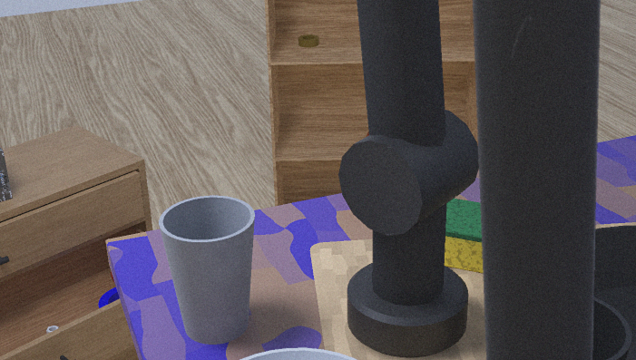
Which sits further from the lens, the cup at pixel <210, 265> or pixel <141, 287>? Pixel <141, 287>.
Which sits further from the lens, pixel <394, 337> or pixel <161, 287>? Pixel <161, 287>.
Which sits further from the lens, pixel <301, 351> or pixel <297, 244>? Pixel <297, 244>.
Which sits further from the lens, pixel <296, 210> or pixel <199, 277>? Pixel <296, 210>.
